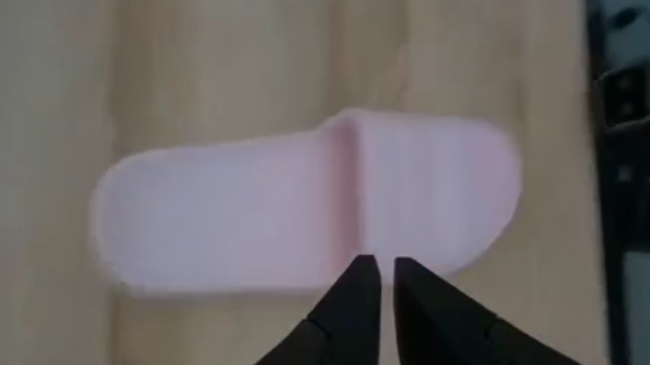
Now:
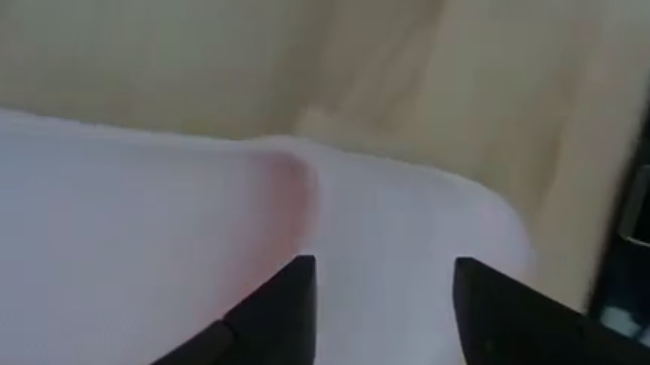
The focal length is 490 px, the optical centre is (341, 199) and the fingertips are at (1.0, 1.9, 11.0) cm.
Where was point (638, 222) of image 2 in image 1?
[606, 114]
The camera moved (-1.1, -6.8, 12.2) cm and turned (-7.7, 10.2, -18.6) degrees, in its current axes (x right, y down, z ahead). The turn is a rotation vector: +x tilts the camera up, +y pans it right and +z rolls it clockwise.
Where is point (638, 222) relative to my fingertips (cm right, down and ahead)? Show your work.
In image 1: (606, 114)
Lens distortion: small
Without the rotation = (606, 114) rotated by (7.7, -10.2, 18.6) degrees = (530, 126)
Parallax in x = 530 - 638 = -108 px
Pixels from centre = 530 - 341 = 189 px
Depth = (focal length · move right - pixels from centre · move ahead) / parallax = (490 · (-1.1) - 189 · 12.2) / (-108) = (-539 - 2305.8) / (-108) = -2844.8 / (-108) = 26.3 cm
Right of the camera ≈ 16.1 cm
Down from the camera ≈ 1.3 cm
Offset = (right, down, depth) - fingertips = (16.1, 1.3, 26.3) - (1.0, 1.9, 11.0) = (15.1, -0.6, 15.3) cm
Between the fingers? no
